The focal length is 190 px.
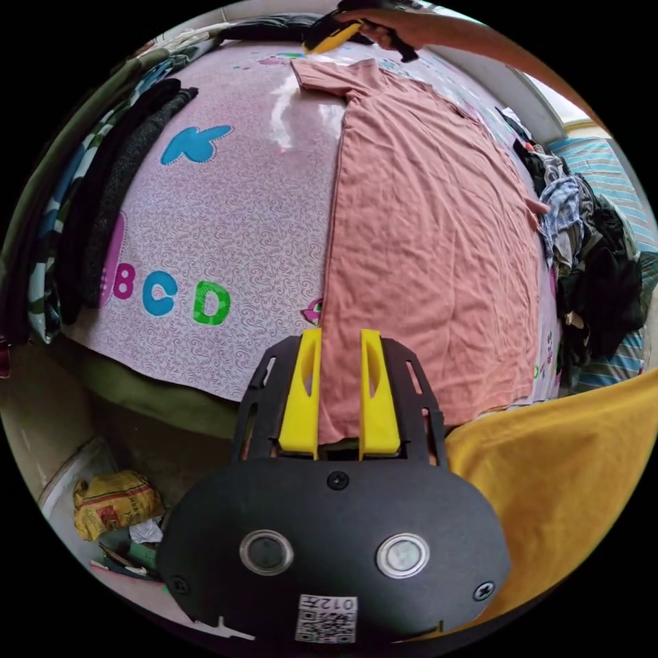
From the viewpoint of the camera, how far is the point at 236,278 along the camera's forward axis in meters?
0.193

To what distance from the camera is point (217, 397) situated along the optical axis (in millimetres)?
200

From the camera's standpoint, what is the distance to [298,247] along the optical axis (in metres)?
0.207

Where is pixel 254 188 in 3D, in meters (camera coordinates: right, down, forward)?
(-0.096, -0.182, 0.189)

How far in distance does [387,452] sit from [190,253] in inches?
10.23

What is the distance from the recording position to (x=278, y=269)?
0.201 metres

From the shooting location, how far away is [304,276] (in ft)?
0.700

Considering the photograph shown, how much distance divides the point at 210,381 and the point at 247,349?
62 millimetres

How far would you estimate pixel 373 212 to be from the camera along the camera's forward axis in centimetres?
22.9

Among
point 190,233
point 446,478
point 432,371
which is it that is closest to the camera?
point 446,478

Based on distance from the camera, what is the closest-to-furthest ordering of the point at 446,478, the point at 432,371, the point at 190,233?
the point at 446,478, the point at 190,233, the point at 432,371

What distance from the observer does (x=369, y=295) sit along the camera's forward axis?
0.778ft

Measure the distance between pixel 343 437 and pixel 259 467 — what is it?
0.230 metres

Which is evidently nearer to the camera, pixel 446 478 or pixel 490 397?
pixel 446 478

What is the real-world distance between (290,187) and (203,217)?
11.5 centimetres

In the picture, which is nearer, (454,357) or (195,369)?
(195,369)

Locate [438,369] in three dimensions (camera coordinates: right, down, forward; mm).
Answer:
(162, 53, 263)

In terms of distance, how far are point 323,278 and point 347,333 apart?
0.236 ft

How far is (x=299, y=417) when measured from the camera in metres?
0.071

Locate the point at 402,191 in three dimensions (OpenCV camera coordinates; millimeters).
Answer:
(109, -218, 234)

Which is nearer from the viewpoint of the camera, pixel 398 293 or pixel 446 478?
pixel 446 478

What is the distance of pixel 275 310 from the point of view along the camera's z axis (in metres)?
0.203

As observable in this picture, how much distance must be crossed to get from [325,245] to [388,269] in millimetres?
89
